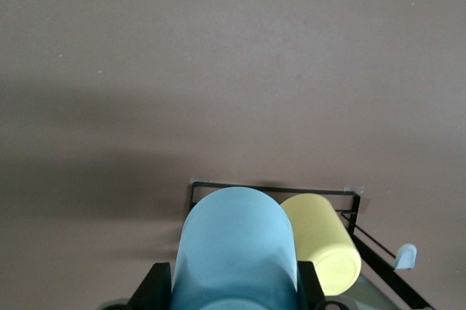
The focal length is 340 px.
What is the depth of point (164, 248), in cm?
42.8
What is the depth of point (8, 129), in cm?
35.2
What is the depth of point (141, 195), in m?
0.40
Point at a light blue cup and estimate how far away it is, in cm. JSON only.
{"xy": [233, 306], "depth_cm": 12.7}
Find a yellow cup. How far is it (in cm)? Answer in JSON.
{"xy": [323, 241], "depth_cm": 30.5}
